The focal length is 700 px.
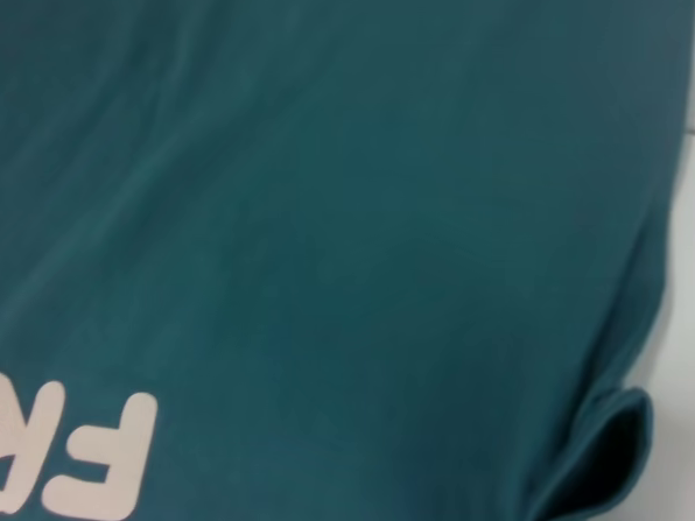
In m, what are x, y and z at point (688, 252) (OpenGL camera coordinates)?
(0.139, 0.003, -0.291)

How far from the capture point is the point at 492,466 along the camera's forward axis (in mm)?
254

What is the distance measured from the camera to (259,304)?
0.929 ft

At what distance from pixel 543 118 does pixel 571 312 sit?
0.091m

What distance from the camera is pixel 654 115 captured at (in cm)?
31.4

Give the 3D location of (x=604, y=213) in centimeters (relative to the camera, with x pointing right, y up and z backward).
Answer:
(10.7, 1.9, -29.5)

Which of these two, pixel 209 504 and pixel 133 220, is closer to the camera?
pixel 209 504

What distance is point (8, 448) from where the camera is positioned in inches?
10.39

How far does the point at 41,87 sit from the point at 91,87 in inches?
0.90

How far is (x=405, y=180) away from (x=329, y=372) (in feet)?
0.297

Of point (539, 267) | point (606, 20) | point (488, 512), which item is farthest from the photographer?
point (606, 20)

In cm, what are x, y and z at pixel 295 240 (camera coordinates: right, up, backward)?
(-2.2, 0.8, -29.4)

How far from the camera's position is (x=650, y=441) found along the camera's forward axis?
0.261m

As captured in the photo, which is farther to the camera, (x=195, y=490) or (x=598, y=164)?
(x=598, y=164)

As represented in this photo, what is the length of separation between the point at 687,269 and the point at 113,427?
0.234 meters

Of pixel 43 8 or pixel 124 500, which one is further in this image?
pixel 43 8

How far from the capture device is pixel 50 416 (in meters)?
0.268

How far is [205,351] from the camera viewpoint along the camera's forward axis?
27.6 cm

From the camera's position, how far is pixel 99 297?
0.286 meters

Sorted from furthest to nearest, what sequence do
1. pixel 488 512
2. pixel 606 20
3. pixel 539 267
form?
pixel 606 20 → pixel 539 267 → pixel 488 512

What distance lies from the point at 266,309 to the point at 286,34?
138 mm

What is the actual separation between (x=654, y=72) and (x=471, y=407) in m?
0.177

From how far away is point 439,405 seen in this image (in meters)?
0.265
